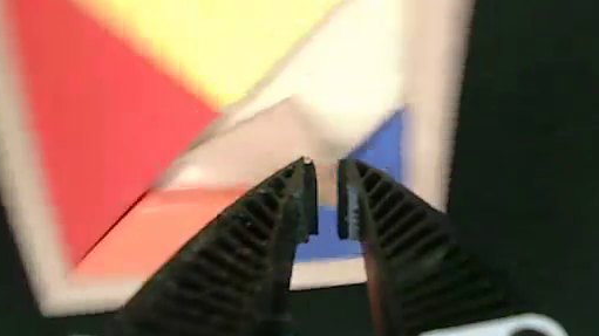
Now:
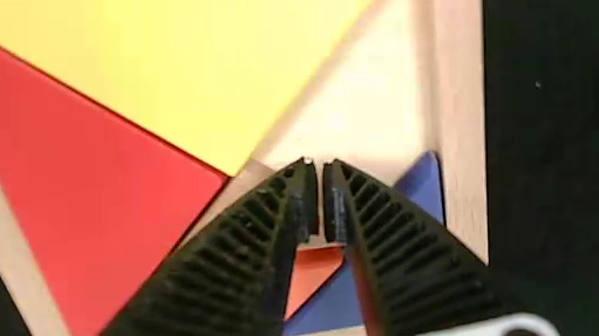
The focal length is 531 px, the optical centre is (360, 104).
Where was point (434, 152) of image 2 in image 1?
[409, 106]
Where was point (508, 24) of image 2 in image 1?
[485, 2]
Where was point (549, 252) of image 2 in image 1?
[496, 212]
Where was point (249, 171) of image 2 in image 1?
[244, 103]
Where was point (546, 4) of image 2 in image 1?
out of view
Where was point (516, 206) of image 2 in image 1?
[472, 167]
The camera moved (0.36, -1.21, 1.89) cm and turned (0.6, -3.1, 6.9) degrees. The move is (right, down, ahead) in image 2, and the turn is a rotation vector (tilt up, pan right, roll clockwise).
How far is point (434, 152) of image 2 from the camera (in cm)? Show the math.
Match in image 1: (409, 106)
Lens distortion: small
Corrected for the turn = (409, 106) rotated by (-0.6, 3.1, -6.9) degrees = (438, 104)
Shift in y = 104 − 152 = -48 px
Pixels from centre = 104 − 104 = 0 px
Depth = (focal length × move down − pixels from centre × move ahead) / shift = (531 × (-1.21) − 0 × 1.89) / (-48) = (-642.51 − 0) / (-48) = -642.51 / (-48) = 13.4 cm
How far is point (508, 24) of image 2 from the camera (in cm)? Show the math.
Match in image 1: (485, 2)
Lens distortion: small
Corrected for the turn = (485, 2) rotated by (-0.6, 3.1, -6.9) degrees = (502, -10)
Shift in y = -10 − 24 = -34 px
Pixels from centre = -10 − 104 = -114 px
Depth = (focal length × move down − pixels from centre × move ahead) / shift = (531 × (-1.21) − (-114) × 1.89) / (-34) = (-642.51 − (-215.46)) / (-34) = -427.05 / (-34) = 12.6 cm
